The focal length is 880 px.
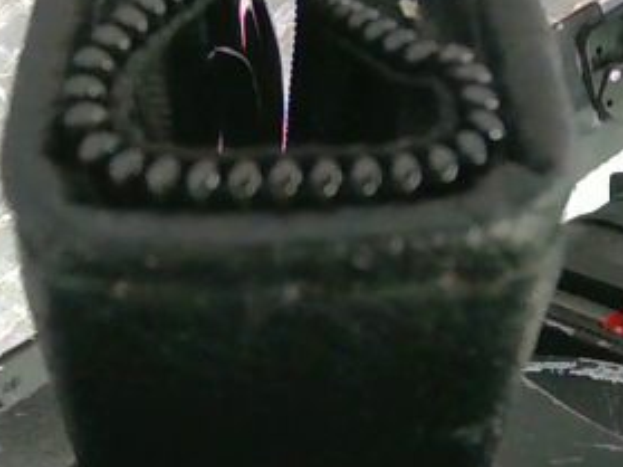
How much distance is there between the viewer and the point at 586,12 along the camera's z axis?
1.831ft

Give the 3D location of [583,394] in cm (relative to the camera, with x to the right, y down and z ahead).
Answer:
(6.6, 3.9, 21.7)

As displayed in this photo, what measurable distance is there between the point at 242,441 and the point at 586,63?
555 millimetres

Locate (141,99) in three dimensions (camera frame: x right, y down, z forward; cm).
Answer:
(-1.2, -0.9, 6.1)

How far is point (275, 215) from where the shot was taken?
0.05 m

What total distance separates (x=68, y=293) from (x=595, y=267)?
0.22 metres

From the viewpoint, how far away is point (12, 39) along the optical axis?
1.302 ft

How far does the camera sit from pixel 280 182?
0.164ft

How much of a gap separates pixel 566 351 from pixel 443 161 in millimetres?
184

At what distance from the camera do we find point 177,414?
0.05m

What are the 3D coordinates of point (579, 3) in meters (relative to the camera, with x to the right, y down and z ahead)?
(0.174, -0.149, 0.559)

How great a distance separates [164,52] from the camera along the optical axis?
64 mm

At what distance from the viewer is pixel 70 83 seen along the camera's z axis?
0.177 ft

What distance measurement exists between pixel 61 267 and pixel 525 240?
0.03 metres

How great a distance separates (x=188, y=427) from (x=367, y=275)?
0.049 feet

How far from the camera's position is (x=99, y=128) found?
0.05m

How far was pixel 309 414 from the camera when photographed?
54mm
